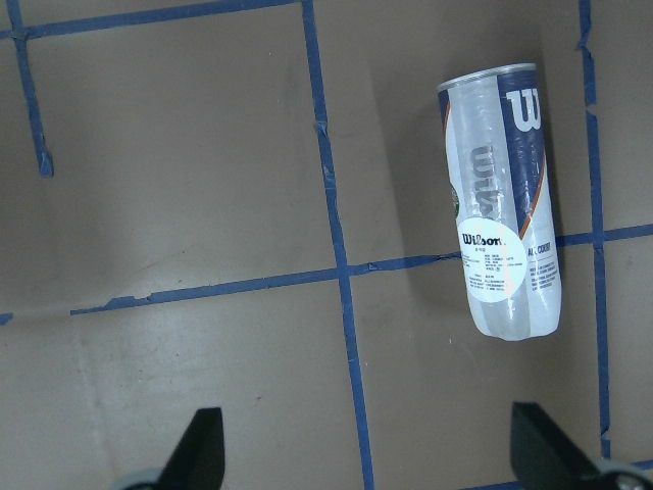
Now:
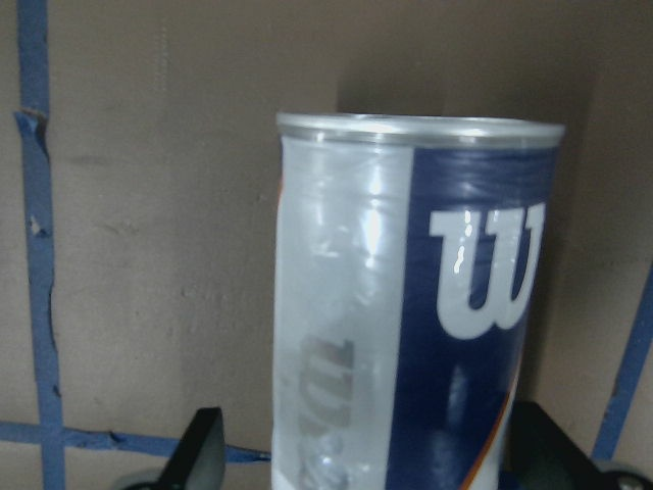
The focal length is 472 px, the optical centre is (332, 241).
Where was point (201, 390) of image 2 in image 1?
[407, 229]
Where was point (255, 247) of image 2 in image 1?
[419, 155]
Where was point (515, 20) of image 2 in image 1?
[499, 38]
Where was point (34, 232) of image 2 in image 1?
[326, 173]
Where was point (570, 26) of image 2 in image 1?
[521, 35]
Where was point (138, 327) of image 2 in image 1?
[375, 205]
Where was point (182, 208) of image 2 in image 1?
[386, 146]
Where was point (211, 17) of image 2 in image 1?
[385, 67]
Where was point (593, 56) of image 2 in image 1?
[533, 43]
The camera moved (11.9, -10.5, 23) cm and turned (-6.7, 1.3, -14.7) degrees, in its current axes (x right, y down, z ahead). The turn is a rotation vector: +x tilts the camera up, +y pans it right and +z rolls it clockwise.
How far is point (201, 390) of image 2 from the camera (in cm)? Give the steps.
Same point in image 1: (407, 229)
Lens distortion: small
Without the rotation = (407, 229) rotated by (6.7, -1.3, 14.7) degrees = (404, 192)
Parallax in x = 404 - 201 = 203 px
Pixels from centre = 404 - 332 = 72 px
Depth = (focal length * move right - pixels from centre * move ahead) / parallax = (472 * 11.9 - 72 * 23) / 203 = (5616.8 - 1656) / 203 = 3960.8 / 203 = 19.5 cm
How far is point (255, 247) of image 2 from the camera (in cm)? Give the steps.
Same point in image 1: (419, 155)
Lens distortion: small
Without the rotation = (419, 155) rotated by (6.7, -1.3, 14.7) degrees = (437, 122)
Parallax in x = 437 - 255 = 182 px
Pixels from centre = 437 - 332 = 105 px
Depth = (focal length * move right - pixels from centre * move ahead) / parallax = (472 * 11.9 - 105 * 23) / 182 = (5616.8 - 2415) / 182 = 3201.8 / 182 = 17.6 cm
